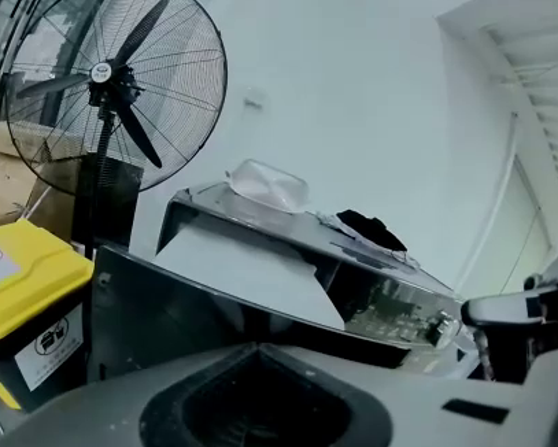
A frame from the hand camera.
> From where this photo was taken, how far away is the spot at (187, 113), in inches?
24.8 in
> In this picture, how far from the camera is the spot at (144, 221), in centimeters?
88.2 cm
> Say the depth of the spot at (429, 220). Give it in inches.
47.4 in
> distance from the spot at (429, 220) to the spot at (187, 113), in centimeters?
145.2 cm
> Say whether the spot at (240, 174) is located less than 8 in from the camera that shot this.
no
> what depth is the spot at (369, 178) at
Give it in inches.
41.5 in
